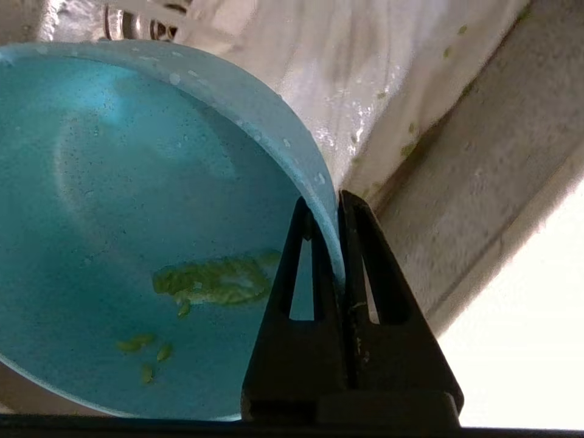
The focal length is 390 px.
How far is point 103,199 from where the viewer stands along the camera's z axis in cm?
15.9

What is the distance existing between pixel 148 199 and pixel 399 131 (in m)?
0.263

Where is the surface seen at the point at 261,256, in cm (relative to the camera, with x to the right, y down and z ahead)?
(-1.3, 1.6, 16.7)

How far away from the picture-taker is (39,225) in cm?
14.9

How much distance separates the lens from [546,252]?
6.83 inches

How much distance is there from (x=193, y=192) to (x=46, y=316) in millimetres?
74

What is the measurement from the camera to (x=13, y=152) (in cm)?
13.0

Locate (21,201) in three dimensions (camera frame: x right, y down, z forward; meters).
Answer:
(-0.098, -0.006, 0.140)

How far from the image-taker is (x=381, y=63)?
13.67 inches

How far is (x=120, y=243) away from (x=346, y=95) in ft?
0.845

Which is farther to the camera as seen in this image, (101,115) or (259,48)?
(259,48)

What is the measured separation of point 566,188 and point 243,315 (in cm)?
14.8

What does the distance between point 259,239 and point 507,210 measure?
12.4cm

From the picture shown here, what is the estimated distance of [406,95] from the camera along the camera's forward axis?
351 mm

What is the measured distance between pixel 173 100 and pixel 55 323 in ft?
0.319

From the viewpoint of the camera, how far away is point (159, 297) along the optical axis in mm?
174

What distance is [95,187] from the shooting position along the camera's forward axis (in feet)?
0.511

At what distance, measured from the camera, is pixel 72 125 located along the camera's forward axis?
0.138m

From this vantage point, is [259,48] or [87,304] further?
[259,48]

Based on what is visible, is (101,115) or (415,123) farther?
(415,123)

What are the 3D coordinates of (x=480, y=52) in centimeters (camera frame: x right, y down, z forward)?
(15.9, -14.2, 32.8)
